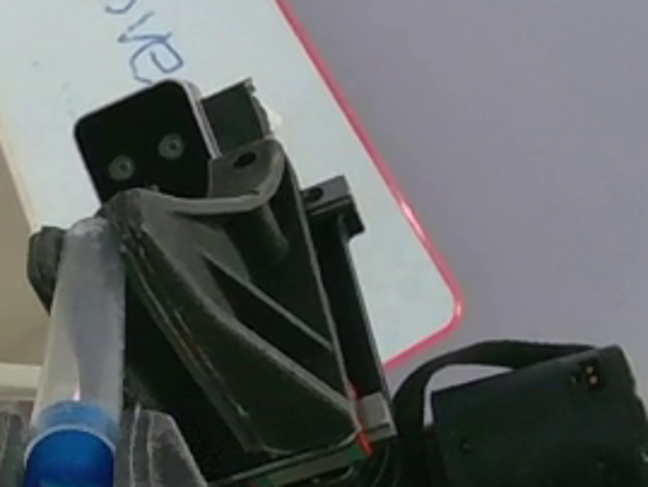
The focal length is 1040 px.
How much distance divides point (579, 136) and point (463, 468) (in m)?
0.515

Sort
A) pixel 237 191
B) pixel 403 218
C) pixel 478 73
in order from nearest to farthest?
pixel 237 191, pixel 403 218, pixel 478 73

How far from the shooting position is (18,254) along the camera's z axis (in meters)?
0.501

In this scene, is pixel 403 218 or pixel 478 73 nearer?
pixel 403 218

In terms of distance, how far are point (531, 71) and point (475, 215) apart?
0.367 feet

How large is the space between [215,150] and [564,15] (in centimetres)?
52.6

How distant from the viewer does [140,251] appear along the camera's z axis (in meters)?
0.189

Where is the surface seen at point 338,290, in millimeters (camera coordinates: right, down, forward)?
(3, 13, 292)

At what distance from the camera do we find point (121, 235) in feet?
0.612

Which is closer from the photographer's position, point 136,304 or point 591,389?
point 136,304

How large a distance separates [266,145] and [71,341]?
158 millimetres

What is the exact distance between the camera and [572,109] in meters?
0.801

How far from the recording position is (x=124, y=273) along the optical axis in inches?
7.32

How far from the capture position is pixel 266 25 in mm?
783

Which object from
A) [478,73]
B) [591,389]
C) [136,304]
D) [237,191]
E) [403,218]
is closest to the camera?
[136,304]

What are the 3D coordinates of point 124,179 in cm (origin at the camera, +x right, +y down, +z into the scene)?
(-6.5, -2.1, 33.2)

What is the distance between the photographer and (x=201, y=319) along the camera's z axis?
0.667 feet

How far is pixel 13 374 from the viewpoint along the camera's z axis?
434 mm

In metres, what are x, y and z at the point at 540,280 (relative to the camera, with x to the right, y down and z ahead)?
(0.154, 0.029, 0.807)

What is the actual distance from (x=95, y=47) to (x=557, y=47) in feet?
1.097

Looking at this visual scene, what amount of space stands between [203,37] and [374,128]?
163 millimetres

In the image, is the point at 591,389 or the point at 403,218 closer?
the point at 591,389

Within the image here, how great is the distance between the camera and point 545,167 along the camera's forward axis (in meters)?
0.806
